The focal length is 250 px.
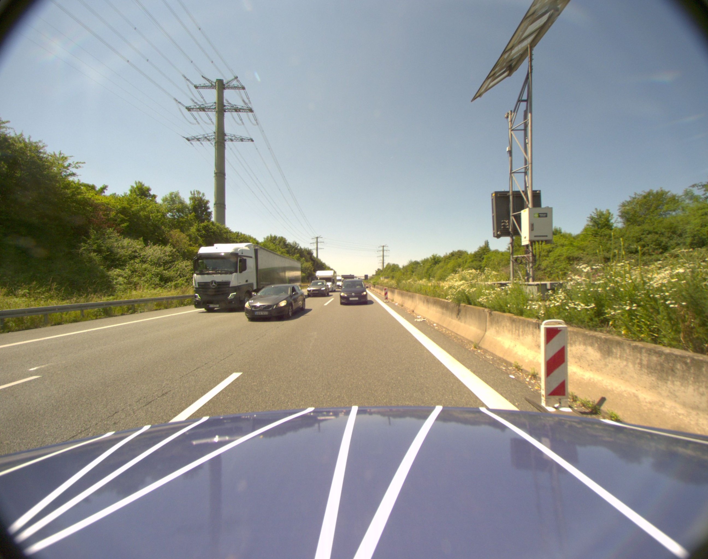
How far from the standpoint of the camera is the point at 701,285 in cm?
259

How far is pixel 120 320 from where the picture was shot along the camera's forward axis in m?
12.0

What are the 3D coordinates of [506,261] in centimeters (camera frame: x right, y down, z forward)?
(2784, -385, 4584)

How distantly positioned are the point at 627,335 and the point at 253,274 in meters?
15.7

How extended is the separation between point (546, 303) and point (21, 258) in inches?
985

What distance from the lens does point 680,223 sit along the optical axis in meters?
22.7

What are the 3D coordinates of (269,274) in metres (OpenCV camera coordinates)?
(-6.25, -0.58, 18.16)

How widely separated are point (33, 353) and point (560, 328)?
38.4 ft

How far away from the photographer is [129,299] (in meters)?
14.8

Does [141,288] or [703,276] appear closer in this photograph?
[703,276]

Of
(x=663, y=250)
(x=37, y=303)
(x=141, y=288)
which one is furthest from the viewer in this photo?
(x=663, y=250)

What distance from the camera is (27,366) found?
17.8 feet

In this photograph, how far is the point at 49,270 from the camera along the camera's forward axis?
15.0 m

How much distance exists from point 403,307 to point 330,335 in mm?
6909

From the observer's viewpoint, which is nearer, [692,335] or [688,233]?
[692,335]

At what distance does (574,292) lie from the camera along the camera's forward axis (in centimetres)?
383

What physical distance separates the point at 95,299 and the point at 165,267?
359 inches

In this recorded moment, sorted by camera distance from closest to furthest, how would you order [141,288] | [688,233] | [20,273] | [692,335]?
[692,335], [20,273], [141,288], [688,233]

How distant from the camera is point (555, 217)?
5.15 metres

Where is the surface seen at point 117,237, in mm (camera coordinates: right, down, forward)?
(-20844, -3883, 21737)

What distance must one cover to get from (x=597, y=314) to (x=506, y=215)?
2.99 m

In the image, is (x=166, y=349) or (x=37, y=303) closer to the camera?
(x=166, y=349)

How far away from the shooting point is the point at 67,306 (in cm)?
1232
